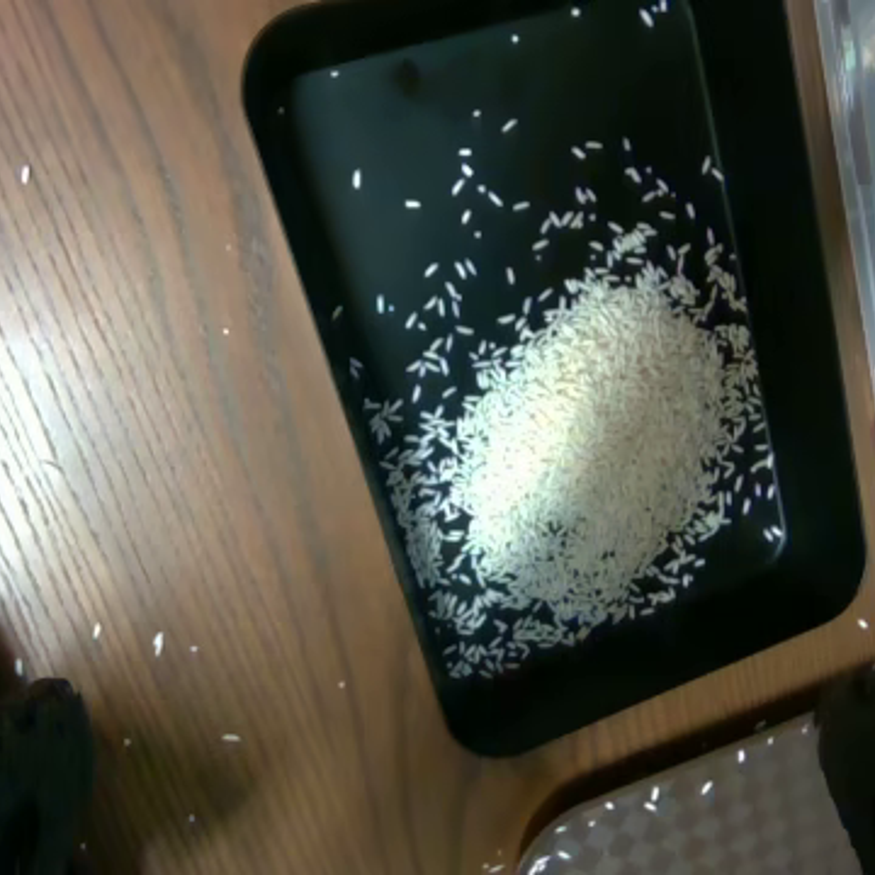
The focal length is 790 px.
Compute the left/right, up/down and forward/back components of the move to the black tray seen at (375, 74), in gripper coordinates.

26 mm left; 66 mm up; 235 mm forward

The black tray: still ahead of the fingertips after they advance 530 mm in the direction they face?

Nope

